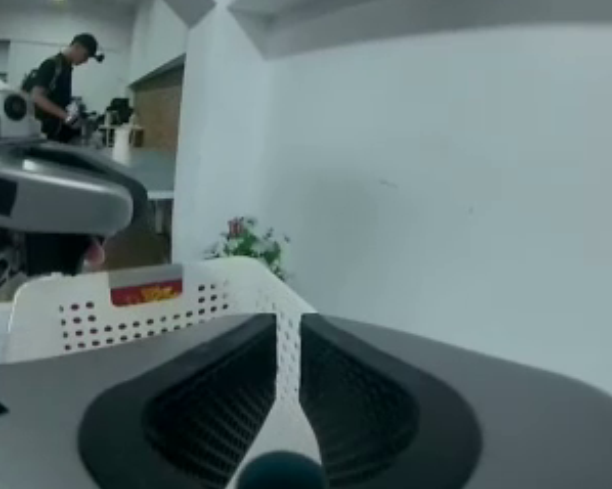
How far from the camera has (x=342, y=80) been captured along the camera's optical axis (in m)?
0.683

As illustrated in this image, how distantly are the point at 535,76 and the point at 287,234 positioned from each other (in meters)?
0.760

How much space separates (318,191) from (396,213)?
25.8cm

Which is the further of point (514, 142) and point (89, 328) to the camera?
point (514, 142)

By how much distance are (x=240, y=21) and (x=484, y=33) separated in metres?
0.754

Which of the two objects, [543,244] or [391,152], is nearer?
[543,244]

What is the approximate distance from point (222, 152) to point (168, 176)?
2.706ft

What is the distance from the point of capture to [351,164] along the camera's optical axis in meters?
0.713

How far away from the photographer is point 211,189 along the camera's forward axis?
3.313 ft

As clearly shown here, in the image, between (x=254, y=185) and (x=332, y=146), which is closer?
(x=332, y=146)

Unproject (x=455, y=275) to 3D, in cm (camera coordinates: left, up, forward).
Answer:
(-26.9, -6.3, 54.9)

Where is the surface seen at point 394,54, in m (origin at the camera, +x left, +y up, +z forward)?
(-0.192, 0.388, 0.553)

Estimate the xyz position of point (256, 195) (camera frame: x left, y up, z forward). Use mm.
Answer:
(176, 172, 1093)

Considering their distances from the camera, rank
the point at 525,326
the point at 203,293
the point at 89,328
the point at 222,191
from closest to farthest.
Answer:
the point at 89,328
the point at 203,293
the point at 525,326
the point at 222,191

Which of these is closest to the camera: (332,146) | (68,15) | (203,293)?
(203,293)

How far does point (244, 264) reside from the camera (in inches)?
15.36

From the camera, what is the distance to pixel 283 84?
0.875m

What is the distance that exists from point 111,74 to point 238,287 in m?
5.613

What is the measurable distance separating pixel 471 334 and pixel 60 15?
6.447m

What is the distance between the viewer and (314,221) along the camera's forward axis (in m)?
0.858

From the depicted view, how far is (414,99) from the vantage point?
1.788 feet

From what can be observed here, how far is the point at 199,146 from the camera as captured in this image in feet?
3.104

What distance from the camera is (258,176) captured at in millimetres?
1069
